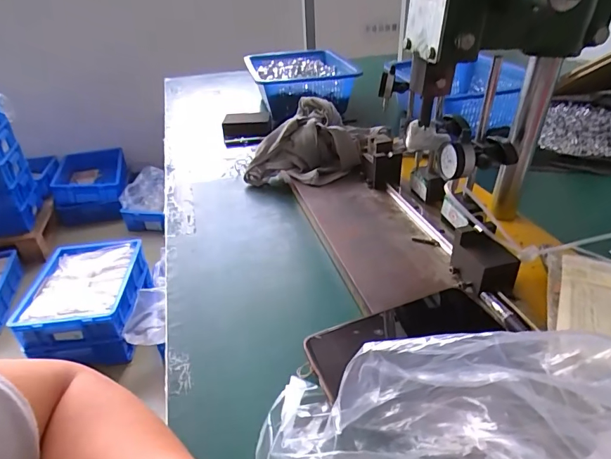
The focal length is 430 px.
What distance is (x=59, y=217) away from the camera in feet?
7.22

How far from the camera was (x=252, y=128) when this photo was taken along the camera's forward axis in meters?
0.90

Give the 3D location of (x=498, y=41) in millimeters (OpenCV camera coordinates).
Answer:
(175, -170, 385)

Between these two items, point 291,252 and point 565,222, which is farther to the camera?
point 565,222

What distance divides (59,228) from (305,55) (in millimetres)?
1699

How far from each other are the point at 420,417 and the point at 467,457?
3.7cm

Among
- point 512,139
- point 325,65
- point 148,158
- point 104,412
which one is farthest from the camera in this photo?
point 148,158

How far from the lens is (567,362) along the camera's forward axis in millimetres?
253

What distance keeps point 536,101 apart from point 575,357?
301 millimetres

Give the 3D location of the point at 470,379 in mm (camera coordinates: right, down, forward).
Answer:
(104, 94, 268)

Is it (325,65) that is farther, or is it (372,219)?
(325,65)

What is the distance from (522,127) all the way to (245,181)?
40.6 centimetres

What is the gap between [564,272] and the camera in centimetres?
38.8

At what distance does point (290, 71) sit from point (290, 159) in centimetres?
42.2

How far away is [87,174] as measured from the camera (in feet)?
8.09

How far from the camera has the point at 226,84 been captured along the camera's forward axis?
1.33 metres

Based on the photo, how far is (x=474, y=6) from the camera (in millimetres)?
359

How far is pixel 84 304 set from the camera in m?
1.34

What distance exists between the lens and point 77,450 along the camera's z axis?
0.848ft

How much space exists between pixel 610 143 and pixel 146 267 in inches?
58.07

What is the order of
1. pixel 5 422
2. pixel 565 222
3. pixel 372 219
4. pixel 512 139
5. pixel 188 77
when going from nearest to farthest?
pixel 5 422 < pixel 512 139 < pixel 372 219 < pixel 565 222 < pixel 188 77

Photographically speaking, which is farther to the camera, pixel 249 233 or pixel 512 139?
pixel 249 233

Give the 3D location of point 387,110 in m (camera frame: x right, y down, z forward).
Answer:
(0.132, -0.193, 0.689)
